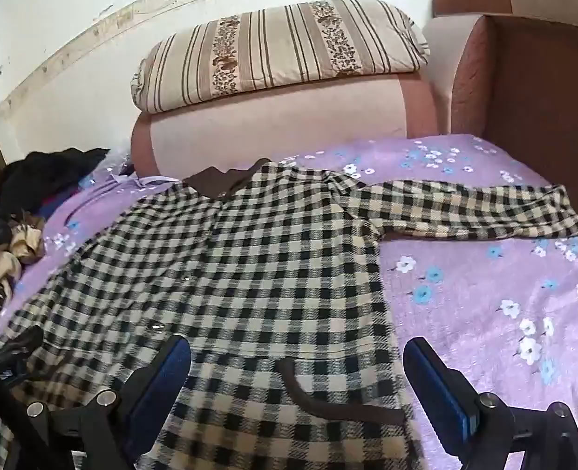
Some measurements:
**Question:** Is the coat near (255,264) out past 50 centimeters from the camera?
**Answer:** No

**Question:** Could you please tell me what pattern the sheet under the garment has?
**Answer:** The purple sheet has a pattern of small white and blue flowers.

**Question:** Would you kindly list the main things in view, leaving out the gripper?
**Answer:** A garment, a sheet, a cushion, a sofa and some dark cloth.

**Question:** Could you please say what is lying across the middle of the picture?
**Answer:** It is a long-sleeved garment, like a coat or shirt, spread out flat.

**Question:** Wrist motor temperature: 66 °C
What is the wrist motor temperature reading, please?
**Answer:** 66 °C

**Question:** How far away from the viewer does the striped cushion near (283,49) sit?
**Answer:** 57 centimeters

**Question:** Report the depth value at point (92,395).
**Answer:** 20 centimeters

